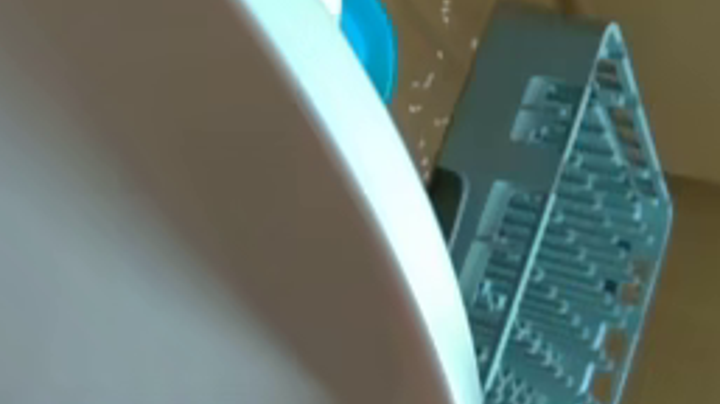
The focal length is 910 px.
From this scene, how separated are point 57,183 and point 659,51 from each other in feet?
2.911

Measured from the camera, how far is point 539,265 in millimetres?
901

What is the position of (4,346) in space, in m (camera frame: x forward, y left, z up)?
(0.141, 0.051, -0.021)

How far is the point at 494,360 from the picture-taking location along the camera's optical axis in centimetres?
67.9

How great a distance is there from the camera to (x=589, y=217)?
0.935m

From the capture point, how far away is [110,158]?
0.117 meters

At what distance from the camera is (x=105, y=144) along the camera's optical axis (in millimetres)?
116

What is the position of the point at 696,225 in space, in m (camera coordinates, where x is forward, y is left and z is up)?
(1.281, -0.491, -0.035)

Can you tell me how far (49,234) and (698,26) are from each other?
32.38 inches

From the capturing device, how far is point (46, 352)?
0.139 metres

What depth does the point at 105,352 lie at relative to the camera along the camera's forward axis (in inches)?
5.33

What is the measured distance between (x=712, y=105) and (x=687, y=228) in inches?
12.89

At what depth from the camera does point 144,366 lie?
0.134 metres

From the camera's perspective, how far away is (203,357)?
0.129m

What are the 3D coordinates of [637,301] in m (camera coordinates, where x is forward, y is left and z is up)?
(1.096, -0.343, -0.123)
